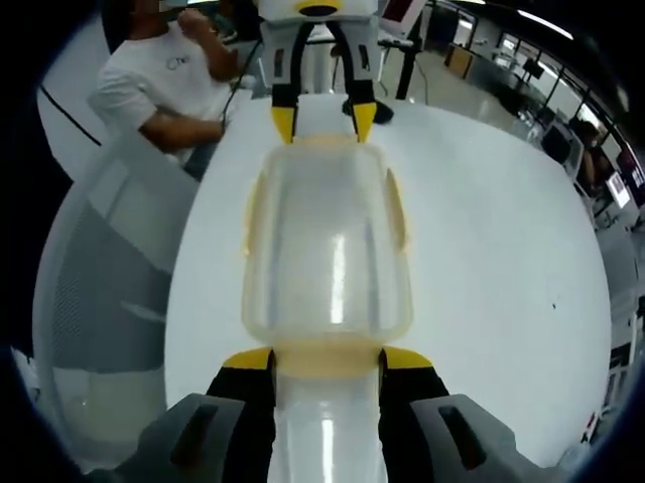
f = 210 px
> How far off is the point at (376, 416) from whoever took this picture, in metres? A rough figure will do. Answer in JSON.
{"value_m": 0.16}
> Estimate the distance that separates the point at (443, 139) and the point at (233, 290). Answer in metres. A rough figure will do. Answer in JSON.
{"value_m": 0.44}
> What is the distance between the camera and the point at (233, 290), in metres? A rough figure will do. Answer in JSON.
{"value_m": 0.21}
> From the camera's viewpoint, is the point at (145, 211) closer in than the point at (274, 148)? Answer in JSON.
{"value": true}
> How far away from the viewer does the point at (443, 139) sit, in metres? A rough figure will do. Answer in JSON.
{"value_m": 0.34}
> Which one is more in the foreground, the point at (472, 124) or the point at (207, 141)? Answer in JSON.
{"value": "point at (472, 124)"}
